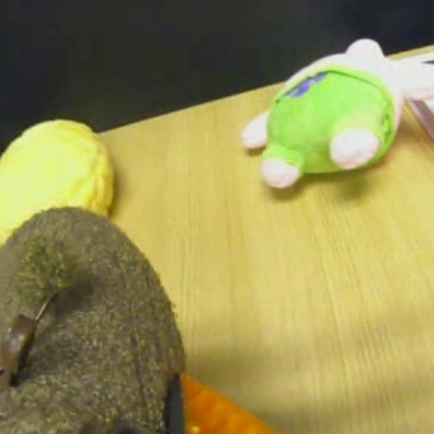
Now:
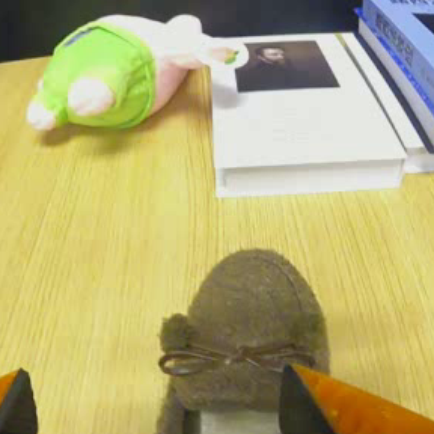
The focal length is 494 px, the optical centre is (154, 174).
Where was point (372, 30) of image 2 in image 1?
out of view
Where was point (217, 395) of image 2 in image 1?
out of view
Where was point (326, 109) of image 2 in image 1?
out of view
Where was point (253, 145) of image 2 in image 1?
out of view
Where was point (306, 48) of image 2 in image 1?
out of view
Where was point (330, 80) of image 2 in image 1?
out of view
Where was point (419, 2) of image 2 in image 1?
out of view
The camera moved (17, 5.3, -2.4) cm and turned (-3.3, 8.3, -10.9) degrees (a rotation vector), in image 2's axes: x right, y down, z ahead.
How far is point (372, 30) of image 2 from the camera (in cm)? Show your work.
Same point in image 1: out of view, so can't triangulate
Estimated depth ≈ 50.6 cm
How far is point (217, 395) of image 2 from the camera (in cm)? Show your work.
Same point in image 1: out of view, so can't triangulate
Estimated depth ≈ 20.5 cm
